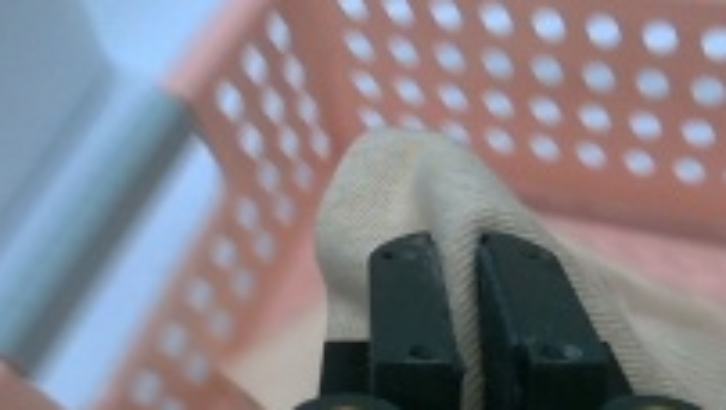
Of pixel <411, 52> and pixel <44, 242>, the more remote from the camera is pixel <411, 52>.
The picture puts pixel <598, 167> at a depth of 0.248 m.
In this image, the depth of pixel <720, 314> is roughly 0.199 m.
Pixel <361, 120> appears at a camera distance of 0.274 m.
From where the picture was taken, pixel <23, 181> is about 0.304 m away.
